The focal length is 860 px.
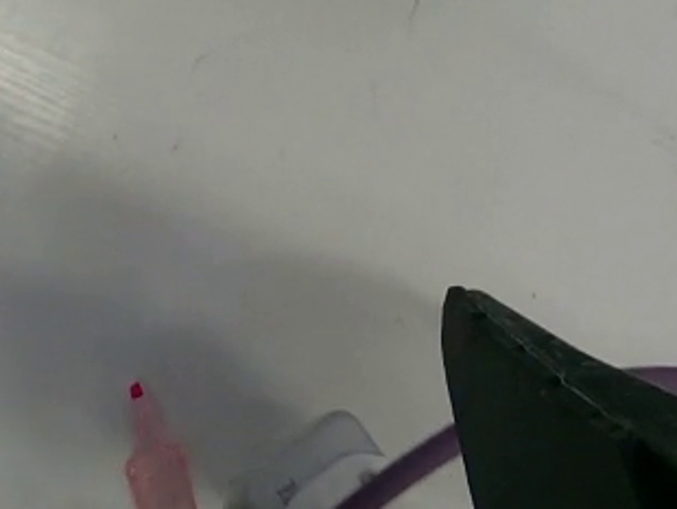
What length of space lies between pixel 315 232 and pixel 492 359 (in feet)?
0.945

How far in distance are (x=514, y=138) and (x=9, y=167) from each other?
9.77 inches

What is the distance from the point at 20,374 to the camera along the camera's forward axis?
14.27 inches

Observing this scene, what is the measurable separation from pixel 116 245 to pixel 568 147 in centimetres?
24.0

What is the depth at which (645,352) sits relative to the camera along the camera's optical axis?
49.9 centimetres

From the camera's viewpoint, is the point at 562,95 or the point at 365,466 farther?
the point at 562,95

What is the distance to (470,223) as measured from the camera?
0.442 m

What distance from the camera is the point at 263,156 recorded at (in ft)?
1.290

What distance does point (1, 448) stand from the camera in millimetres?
364

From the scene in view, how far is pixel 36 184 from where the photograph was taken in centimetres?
35.4

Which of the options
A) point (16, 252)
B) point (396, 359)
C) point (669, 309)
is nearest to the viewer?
point (16, 252)

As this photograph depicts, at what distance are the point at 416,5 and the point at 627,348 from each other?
223mm

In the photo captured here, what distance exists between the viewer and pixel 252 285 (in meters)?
0.400

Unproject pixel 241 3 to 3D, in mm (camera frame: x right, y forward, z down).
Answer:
(-44, 379, -113)

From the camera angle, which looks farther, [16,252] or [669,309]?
[669,309]

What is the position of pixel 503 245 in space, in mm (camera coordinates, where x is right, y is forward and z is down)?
(83, 452, -5)

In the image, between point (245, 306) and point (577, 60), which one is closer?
point (245, 306)

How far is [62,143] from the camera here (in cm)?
35.5

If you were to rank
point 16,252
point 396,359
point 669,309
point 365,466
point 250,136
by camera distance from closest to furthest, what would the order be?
1. point 365,466
2. point 16,252
3. point 250,136
4. point 396,359
5. point 669,309

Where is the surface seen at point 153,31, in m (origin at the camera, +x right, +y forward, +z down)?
(-0.081, 0.365, -0.097)

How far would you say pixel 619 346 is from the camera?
1.609 feet

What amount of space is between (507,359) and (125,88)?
0.284 meters

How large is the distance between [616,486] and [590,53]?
16.00 inches
